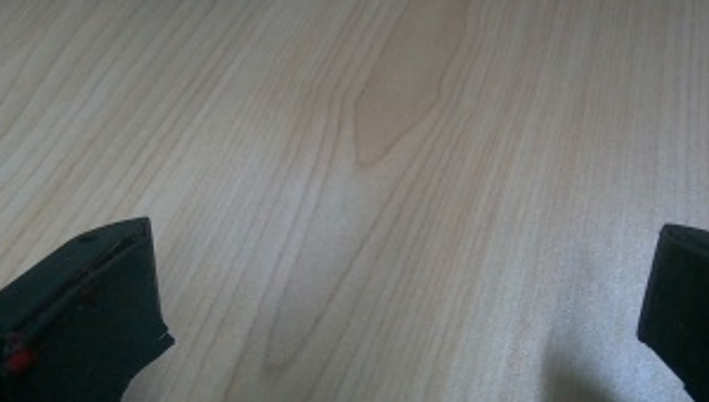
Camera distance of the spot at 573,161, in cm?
Approx. 13.9 cm
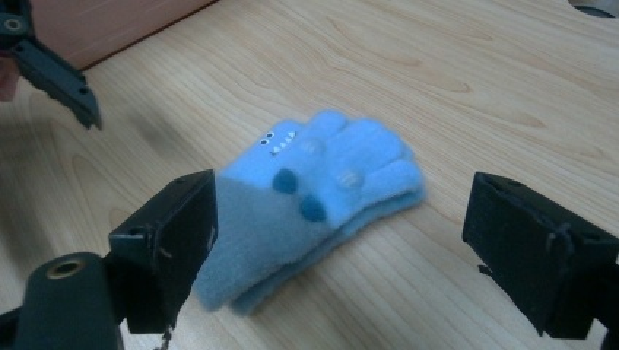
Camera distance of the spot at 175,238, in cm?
Approx. 7.0 cm
